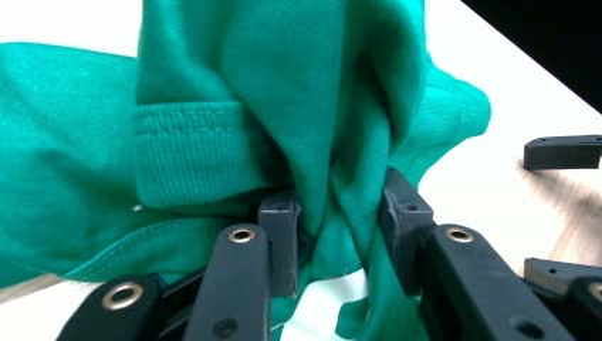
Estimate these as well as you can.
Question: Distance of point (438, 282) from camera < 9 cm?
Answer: Yes.

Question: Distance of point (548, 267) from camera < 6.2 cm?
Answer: No.

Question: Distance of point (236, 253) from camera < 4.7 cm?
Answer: No.

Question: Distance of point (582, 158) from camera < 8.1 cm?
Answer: No.

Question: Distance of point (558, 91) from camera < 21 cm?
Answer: No.

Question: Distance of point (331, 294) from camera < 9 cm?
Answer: No.

